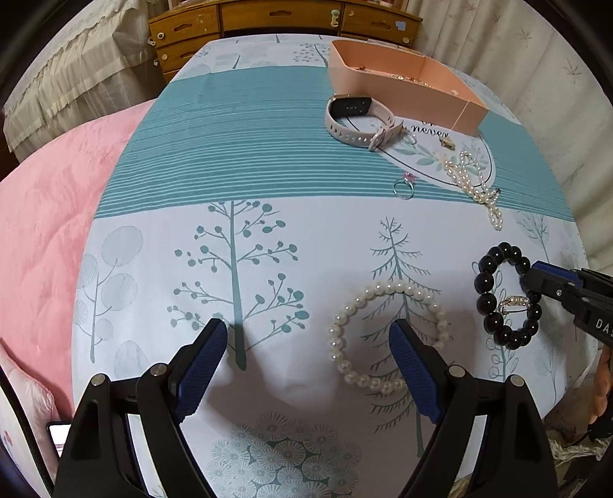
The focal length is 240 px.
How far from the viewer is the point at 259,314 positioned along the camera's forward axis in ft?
0.419

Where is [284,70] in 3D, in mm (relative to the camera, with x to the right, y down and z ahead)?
(-26, -242, 228)

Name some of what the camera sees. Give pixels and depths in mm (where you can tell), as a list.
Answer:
- table [238, 161]: 165 mm
- pearl bracelet [387, 337]

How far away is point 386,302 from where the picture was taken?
0.134 m

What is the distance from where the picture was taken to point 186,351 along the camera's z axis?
0.082 metres

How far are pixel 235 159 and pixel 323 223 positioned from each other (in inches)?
3.44

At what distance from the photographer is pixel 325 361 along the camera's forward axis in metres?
0.120

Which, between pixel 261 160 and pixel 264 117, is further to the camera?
pixel 264 117

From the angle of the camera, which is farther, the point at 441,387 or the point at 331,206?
the point at 331,206

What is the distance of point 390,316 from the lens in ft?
0.430

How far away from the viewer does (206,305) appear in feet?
0.417

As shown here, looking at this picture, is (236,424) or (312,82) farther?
(312,82)

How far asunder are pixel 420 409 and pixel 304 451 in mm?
74

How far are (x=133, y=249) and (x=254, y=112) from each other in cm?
16.2

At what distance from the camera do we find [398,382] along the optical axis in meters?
0.115

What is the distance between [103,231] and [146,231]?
0.051m

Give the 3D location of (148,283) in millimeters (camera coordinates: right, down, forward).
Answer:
(-102, 15, 128)

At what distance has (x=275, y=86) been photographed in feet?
0.693
